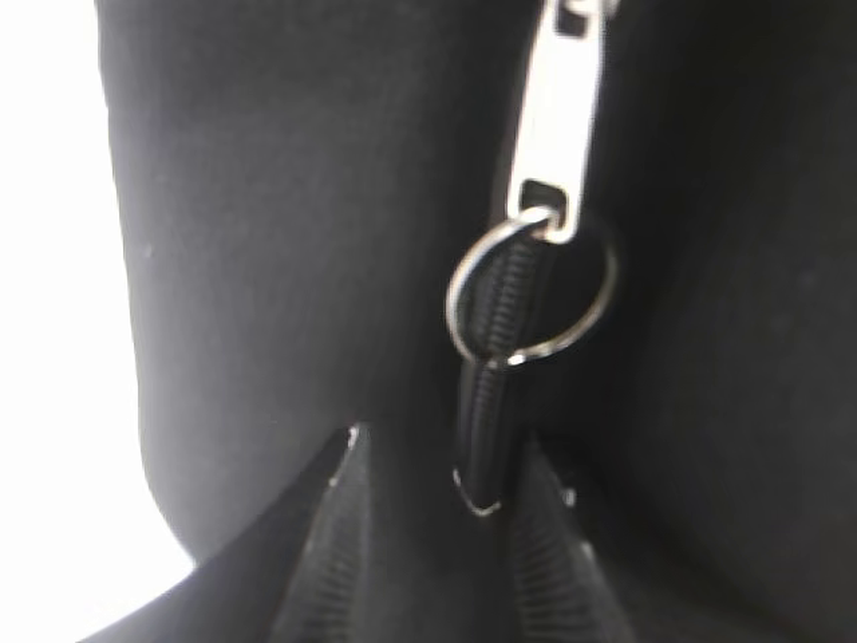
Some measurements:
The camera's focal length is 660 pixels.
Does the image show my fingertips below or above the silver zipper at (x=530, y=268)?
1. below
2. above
1
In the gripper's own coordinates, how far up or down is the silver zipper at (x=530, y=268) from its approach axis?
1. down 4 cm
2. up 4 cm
2
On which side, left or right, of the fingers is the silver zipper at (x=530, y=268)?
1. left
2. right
2
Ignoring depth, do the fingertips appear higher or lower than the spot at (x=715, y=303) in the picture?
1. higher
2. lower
2
